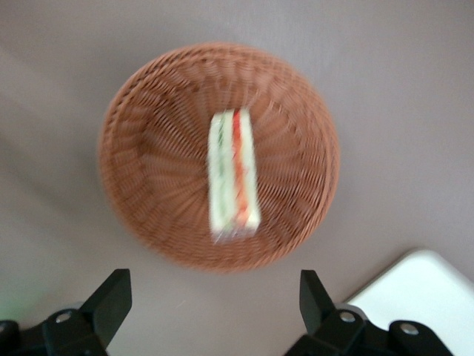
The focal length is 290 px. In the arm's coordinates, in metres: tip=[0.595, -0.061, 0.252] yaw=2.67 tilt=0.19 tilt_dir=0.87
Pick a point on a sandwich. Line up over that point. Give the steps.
Sandwich: at (233, 179)
Going straight down, the gripper lands at: (232, 181)
Error right in the picture ≈ 0.001 m
Error up in the picture ≈ 0.000 m
Picture right, in the arm's axes = (cos(yaw), sin(yaw)) = (cos(2.67), sin(2.67)) = (-0.891, 0.454)
Picture up, in the arm's axes = (-sin(yaw), cos(yaw)) = (-0.454, -0.891)
Move = error right × picture right + error up × picture up = 0.001 × (-0.891, 0.454) + 0.000 × (-0.454, -0.891) = (-0.001, 0.000) m
Goal = tip + move = (0.595, -0.061) + (-0.001, 0.000) = (0.594, -0.061) m
Distance to move = √((-0.001)² + 0.000²) = 0.001 m
Lined up before moving (within 0.02 m)? 0.001 < 0.02, so yes
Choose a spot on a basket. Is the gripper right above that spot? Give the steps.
Basket: at (148, 148)
Going straight down, the gripper lands at: (232, 181)
Error right in the picture ≈ -0.120 m
Error up in the picture ≈ 0.014 m
Picture right, in the arm's axes = (cos(yaw), sin(yaw)) = (cos(2.67), sin(2.67)) = (-0.891, 0.454)
Picture up, in the arm's axes = (-sin(yaw), cos(yaw)) = (-0.454, -0.891)
Move = error right × picture right + error up × picture up = -0.120 × (-0.891, 0.454) + 0.014 × (-0.454, -0.891) = (0.101, -0.067) m
Goal = tip + move = (0.595, -0.061) + (0.101, -0.067) = (0.696, -0.128) m
Distance to move = √(0.101² + (-0.067)²) = 0.121 m
Lined up (within 0.02 m)? 0.121 ≥ 0.02, so no
